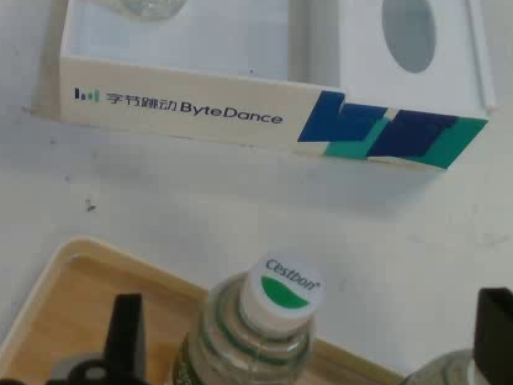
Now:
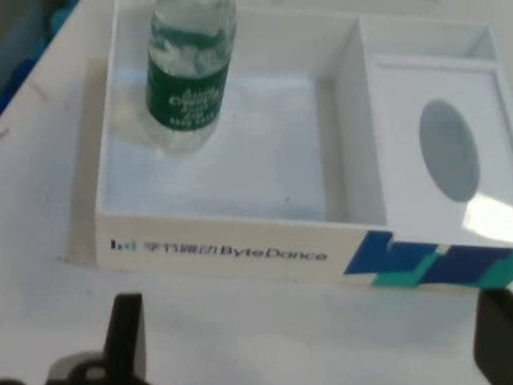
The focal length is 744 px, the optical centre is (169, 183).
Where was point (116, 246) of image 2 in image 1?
[80, 95]
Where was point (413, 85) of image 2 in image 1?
out of view
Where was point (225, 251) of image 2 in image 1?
[184, 107]
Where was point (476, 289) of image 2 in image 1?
[422, 164]
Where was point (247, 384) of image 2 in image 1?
[196, 234]
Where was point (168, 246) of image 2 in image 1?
[130, 98]
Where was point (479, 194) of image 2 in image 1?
[432, 67]
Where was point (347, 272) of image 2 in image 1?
[301, 139]
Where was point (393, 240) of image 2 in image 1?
[345, 102]
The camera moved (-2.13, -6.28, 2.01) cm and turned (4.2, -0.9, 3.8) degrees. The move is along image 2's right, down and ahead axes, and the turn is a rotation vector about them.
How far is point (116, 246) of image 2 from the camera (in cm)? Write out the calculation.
Match in image 1: (80, 95)
Lens distortion: small
With the camera's turn undone = (80, 95) rotated by (-4.2, 0.9, -3.8) degrees = (89, 156)
Disparity in y = 156 - 246 = -90 px
Pixels from centre = 156 - 183 = -27 px
Depth = (focal length * move down - pixels from centre * move ahead) / disparity = (744 * (-6.28) - (-27) * 2.01) / (-90) = (-4672.32 - (-54.27)) / (-90) = -4618.05 / (-90) = 51.3 cm
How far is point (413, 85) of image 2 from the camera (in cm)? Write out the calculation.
Match in image 1: out of view, so can't triangulate
Estimated depth ≈ 56.1 cm
